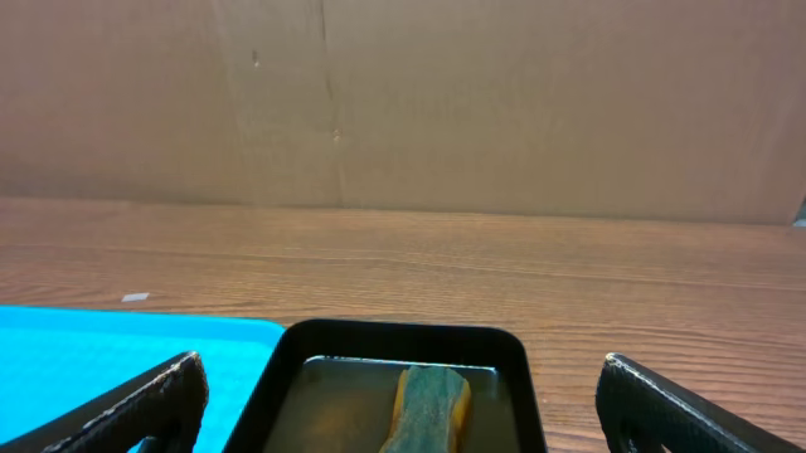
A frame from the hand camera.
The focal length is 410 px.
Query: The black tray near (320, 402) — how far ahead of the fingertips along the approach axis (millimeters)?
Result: 152 millimeters from the fingertips.
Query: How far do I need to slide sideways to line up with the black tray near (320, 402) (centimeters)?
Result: Around 6.1 centimeters left.
